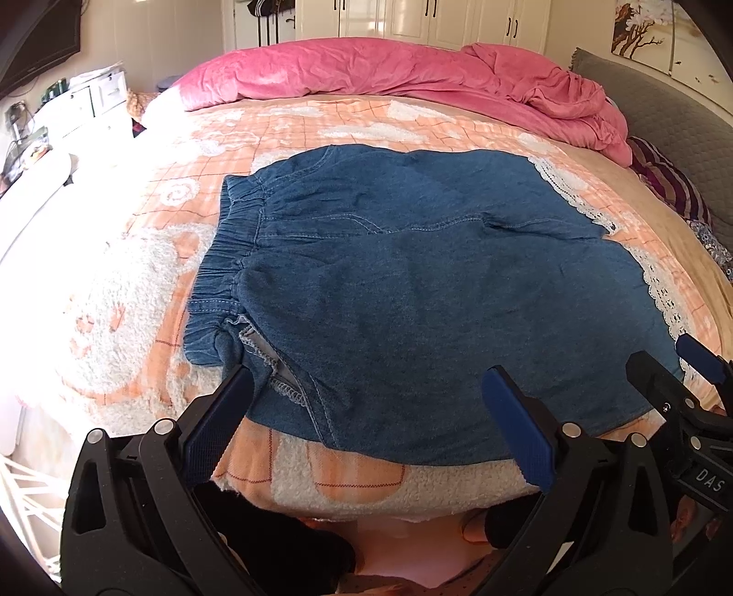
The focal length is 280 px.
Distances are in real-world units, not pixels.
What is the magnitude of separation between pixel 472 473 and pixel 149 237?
1.113 ft

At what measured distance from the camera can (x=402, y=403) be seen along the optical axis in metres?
0.14

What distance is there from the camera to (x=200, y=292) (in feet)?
0.52

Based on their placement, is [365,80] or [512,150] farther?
[365,80]

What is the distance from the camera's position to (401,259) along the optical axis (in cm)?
20.0

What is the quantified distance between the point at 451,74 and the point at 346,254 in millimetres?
811

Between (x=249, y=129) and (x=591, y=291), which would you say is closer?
(x=591, y=291)

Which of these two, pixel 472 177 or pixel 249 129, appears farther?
pixel 249 129

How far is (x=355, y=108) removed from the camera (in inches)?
20.20

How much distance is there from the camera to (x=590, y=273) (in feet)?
0.70

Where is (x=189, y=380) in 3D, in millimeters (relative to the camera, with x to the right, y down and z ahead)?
(-114, 56, 150)

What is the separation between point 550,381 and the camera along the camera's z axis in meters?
0.15

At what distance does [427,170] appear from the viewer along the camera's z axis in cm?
31.1

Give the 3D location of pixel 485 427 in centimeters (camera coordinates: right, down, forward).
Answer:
(6.6, 7.4, 13.3)

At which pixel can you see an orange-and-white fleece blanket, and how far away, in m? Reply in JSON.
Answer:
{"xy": [137, 294], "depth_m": 0.180}

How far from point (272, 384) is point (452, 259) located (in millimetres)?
152

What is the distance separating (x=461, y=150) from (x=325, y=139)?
8.51 inches

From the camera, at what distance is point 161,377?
5.82 inches

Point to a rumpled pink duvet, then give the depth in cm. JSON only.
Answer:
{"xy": [412, 74], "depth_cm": 64.3}
